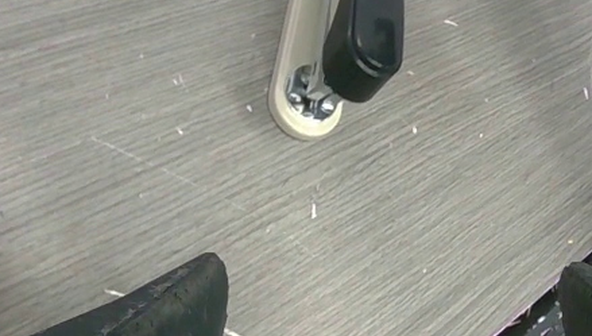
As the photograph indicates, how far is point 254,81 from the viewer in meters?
0.288

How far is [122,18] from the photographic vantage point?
0.269m

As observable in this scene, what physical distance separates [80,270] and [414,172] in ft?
0.558

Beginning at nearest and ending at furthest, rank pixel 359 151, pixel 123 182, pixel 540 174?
pixel 123 182, pixel 359 151, pixel 540 174

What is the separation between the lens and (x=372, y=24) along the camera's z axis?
9.41 inches

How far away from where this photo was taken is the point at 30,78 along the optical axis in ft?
0.819

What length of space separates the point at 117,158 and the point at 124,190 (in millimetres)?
14

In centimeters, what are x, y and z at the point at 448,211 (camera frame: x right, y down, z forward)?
(8.7, 2.4, 32.1)

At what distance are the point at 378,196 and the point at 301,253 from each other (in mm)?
53

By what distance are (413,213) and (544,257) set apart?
103 mm

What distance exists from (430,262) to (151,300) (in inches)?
8.69

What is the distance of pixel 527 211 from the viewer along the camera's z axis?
0.346 metres

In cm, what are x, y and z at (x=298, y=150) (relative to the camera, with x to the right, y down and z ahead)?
(0.3, -0.8, 29.1)

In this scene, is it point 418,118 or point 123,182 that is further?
point 418,118

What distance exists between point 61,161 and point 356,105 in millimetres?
141

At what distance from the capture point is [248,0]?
29.5 cm

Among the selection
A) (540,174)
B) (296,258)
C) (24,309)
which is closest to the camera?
(24,309)

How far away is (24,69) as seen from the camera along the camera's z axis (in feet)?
0.820

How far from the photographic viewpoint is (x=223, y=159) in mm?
274

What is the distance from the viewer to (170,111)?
0.884 feet

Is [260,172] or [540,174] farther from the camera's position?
[540,174]

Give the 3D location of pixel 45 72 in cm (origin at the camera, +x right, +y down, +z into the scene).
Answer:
(-9.7, -3.7, 25.3)

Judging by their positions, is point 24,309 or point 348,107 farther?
point 348,107
